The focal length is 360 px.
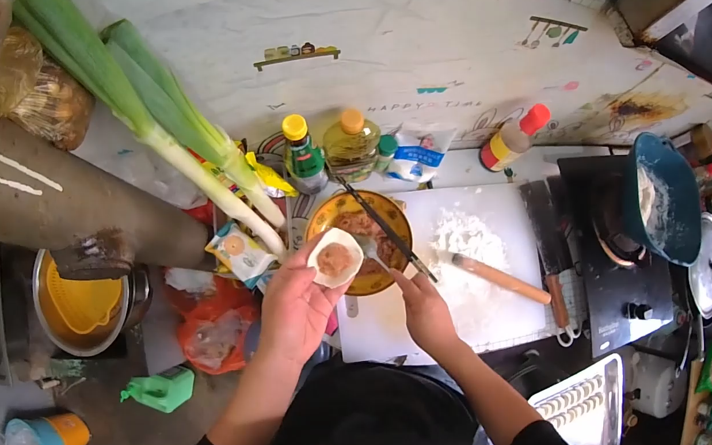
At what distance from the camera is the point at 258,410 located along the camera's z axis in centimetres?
29.8

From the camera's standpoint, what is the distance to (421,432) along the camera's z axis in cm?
32.3

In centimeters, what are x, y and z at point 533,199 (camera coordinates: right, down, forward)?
(39.6, -6.0, 72.4)

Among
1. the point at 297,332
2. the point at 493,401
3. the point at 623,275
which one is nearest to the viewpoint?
the point at 297,332

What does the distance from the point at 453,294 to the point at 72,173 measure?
646 millimetres

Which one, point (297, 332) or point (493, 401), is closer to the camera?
point (297, 332)

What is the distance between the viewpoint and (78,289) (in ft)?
2.396

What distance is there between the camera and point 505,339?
2.217ft

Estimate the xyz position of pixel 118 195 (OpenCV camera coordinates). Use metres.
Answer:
(-0.260, -0.038, 0.329)

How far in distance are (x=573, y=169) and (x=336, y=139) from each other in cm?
51.0

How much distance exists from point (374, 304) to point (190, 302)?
2.481 feet

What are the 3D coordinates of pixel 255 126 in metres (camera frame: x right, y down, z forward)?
(-0.154, -0.155, 0.533)

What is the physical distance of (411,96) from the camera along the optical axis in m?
0.513

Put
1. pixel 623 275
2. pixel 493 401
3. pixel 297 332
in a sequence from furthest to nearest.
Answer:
pixel 623 275 → pixel 493 401 → pixel 297 332

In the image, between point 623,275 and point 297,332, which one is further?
point 623,275

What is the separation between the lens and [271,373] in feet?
0.986

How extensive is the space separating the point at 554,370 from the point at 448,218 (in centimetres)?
98.1

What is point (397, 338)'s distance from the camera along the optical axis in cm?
67.2

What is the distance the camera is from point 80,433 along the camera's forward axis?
41.41 inches

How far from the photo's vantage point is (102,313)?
69.8cm

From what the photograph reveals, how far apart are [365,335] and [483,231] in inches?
12.60

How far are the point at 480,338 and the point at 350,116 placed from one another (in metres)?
0.501

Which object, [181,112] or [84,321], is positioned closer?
[181,112]
